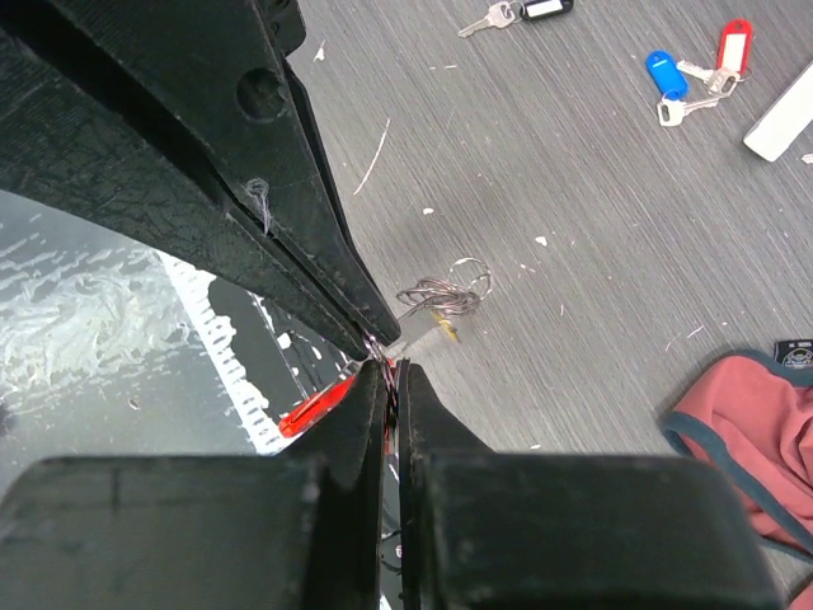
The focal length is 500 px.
Suppose a half-photo thumbnail must exclude the part of the dull red cloth @ (743, 420). Which half, left or right, should it show?
Left.

Counting pixel columns from the left edge, does the blue-tagged key @ (673, 85) come before the middle column?
No.

